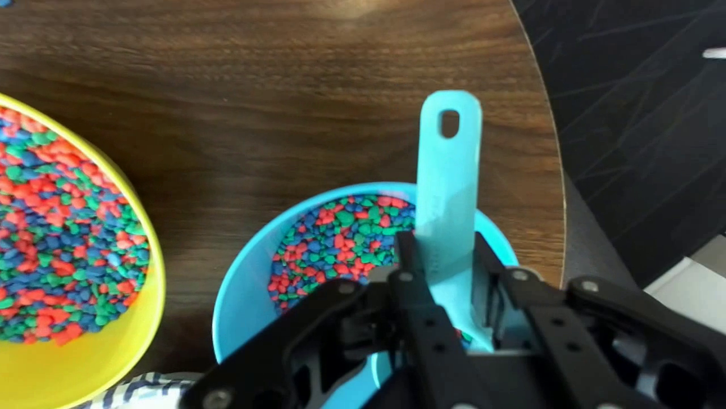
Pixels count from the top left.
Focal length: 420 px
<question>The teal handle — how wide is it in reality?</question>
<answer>2.2 cm</answer>
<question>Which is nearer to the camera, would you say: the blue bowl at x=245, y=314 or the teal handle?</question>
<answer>the teal handle</answer>
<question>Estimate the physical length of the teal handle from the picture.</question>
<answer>6.9 cm</answer>
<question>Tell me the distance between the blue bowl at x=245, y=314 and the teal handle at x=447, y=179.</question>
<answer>15.5 cm</answer>
